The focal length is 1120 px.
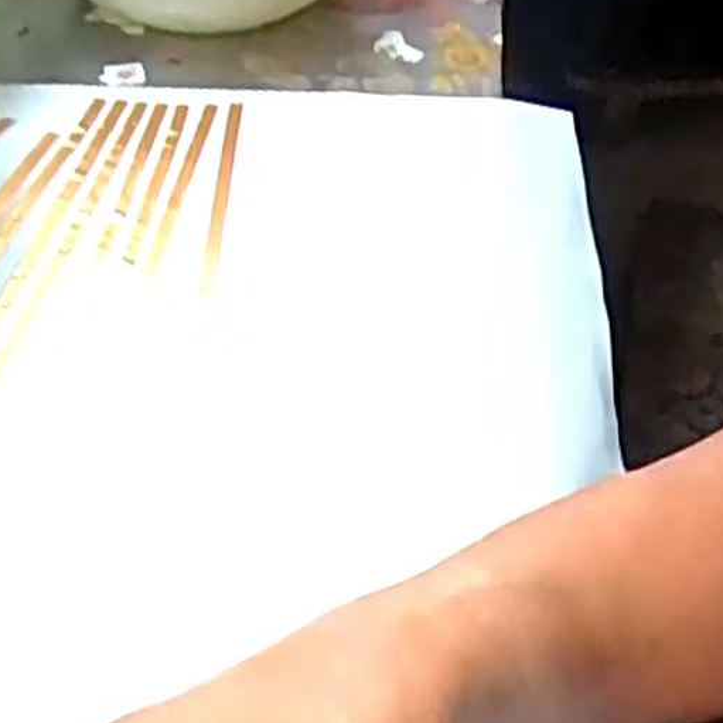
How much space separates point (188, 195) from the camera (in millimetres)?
452

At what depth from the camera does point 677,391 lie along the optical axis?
1.011 meters

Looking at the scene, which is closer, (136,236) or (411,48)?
(136,236)

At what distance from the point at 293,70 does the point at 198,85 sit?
0.045 m

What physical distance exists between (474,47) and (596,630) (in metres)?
0.357

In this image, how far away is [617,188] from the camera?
57.15 inches

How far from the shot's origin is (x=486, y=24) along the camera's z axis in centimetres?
56.2

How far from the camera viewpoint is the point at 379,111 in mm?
511

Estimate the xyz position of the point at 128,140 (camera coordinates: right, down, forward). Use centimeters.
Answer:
(-10.2, -9.6, 47.9)

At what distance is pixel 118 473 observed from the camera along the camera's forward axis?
39.1 cm

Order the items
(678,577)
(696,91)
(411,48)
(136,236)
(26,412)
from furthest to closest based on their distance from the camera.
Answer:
1. (696,91)
2. (411,48)
3. (136,236)
4. (26,412)
5. (678,577)

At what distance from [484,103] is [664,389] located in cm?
56.3

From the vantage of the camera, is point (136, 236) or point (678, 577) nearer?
point (678, 577)

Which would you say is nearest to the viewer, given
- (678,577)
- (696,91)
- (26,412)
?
(678,577)

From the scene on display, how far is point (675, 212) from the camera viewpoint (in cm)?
123.9

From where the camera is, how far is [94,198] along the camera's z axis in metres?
0.447

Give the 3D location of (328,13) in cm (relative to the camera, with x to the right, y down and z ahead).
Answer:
(-1.6, -17.5, 55.4)

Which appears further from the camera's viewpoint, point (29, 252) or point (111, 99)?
point (111, 99)

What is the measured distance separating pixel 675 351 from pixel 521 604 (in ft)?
2.793

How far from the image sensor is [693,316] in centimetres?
115.3

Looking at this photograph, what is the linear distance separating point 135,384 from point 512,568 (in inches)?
8.32

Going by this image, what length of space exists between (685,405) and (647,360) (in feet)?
0.192

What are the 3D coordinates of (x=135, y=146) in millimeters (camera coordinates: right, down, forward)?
(-99, -94, 479)
